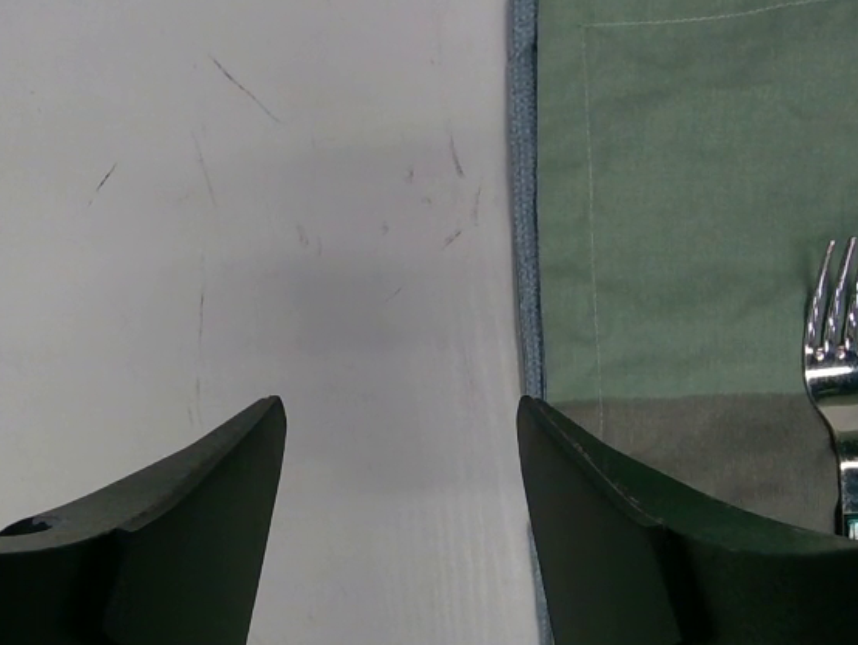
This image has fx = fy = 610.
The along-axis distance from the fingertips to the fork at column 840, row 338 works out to 5.7 centimetres.
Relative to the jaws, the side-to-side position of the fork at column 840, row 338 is 15.8 centimetres to the right.
